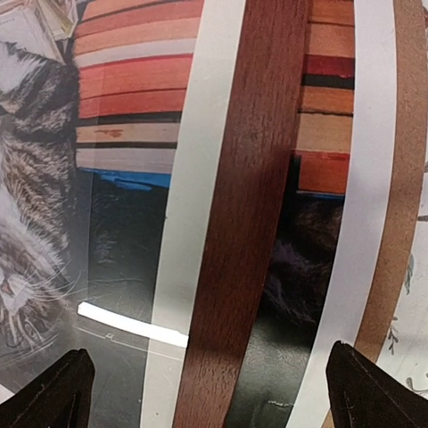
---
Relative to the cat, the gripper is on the right.
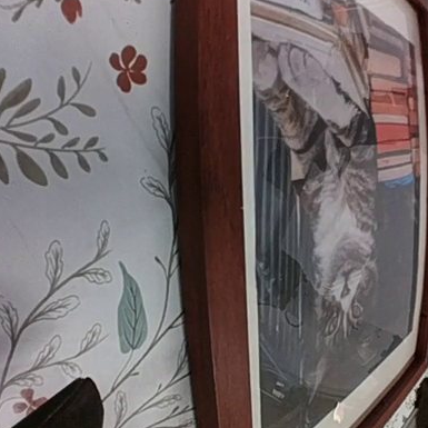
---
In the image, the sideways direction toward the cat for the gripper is right.
